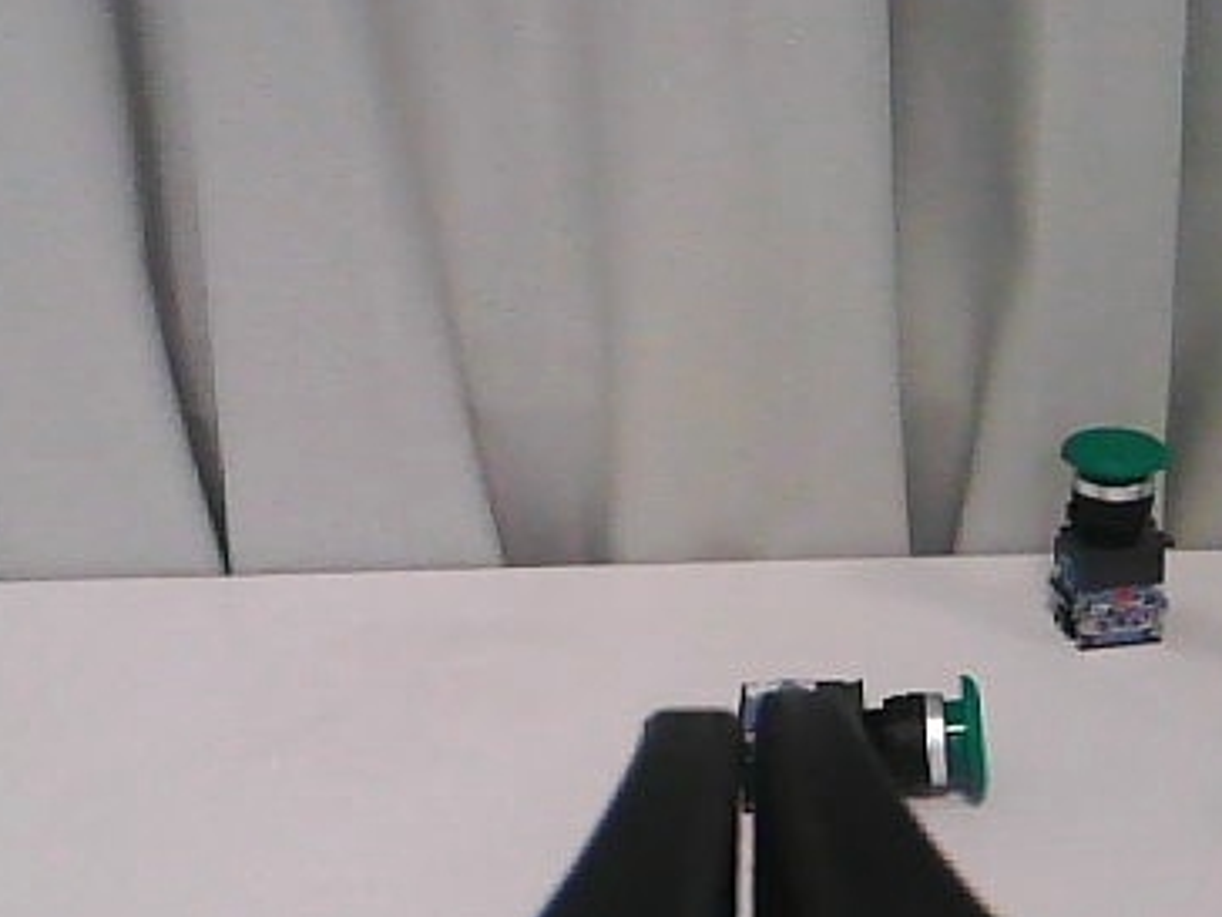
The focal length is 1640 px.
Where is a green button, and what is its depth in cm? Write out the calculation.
Position in the image: (1106, 455)
Edge pixels: (1062, 456), (1169, 456)
Apparent size = 1169 - 1062 = 107 px
Physical size ≈ 3.8 cm
Distance = focal length × physical size / apparent size = 1640 × 3.8 / 107 = 58.2 cm
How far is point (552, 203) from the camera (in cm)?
64.3
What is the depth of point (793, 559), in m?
0.693
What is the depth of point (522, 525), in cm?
70.3
